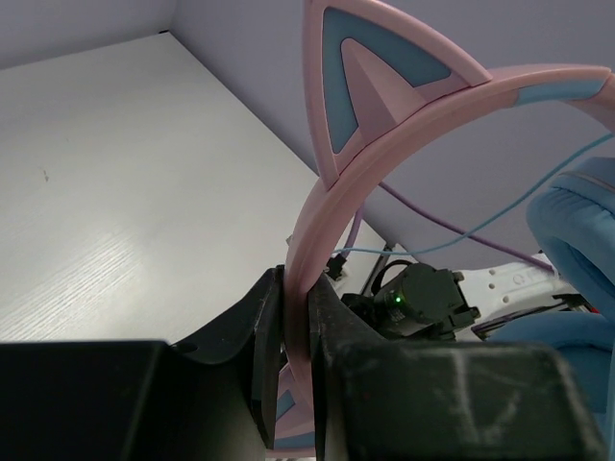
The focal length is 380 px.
What is the distance between the camera and the spot at column 60, row 65? About 64.6 centimetres.
closer one? the spot at column 408, row 117 / the spot at column 105, row 93 The spot at column 408, row 117.
does the spot at column 566, row 250 sit closer to the lens than the spot at column 271, row 87 does
(Y/N) Y.
distance from camera to the spot at column 123, row 15? About 71.0 centimetres.
how far between the spot at column 123, row 15 and the spot at column 408, row 117 About 81.4 centimetres.
How far is the spot at column 91, row 292 from where the picture was taken? About 49.7 centimetres.
If you measured straight from the spot at column 271, row 87 to the spot at column 91, row 292 with a ruler, what would you get? About 56.1 centimetres.
